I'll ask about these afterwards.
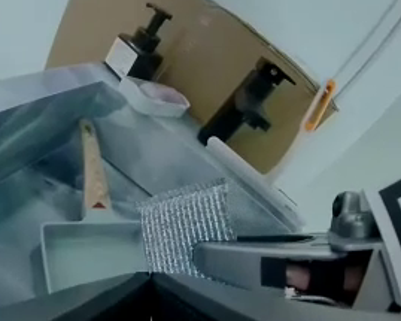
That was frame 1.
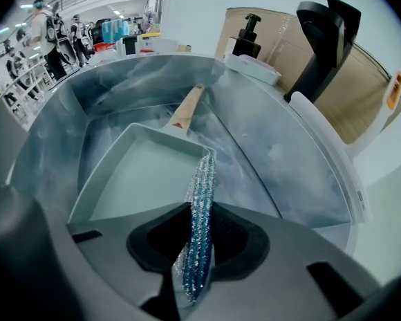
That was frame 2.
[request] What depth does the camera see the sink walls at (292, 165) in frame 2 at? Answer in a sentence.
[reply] The sink walls at (292, 165) in frame 2 sits about 131 mm away.
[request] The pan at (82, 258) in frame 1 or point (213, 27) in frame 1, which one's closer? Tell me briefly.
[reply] The pan at (82, 258) in frame 1.
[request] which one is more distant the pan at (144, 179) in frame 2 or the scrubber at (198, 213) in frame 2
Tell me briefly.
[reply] Probably the pan.
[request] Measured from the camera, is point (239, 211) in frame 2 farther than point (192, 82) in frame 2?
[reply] No.
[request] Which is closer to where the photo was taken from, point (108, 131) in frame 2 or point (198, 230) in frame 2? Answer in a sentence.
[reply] The closer one is point (198, 230) in frame 2.
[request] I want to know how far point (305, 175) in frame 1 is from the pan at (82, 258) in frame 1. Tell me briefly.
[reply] roughly 476 mm
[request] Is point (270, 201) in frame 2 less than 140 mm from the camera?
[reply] No.
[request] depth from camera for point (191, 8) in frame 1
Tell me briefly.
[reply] Looks like 392 mm.
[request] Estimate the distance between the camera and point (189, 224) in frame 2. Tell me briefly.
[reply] About 93 mm from the camera.
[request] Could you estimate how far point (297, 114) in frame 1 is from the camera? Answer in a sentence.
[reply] The camera is 444 mm from point (297, 114) in frame 1.
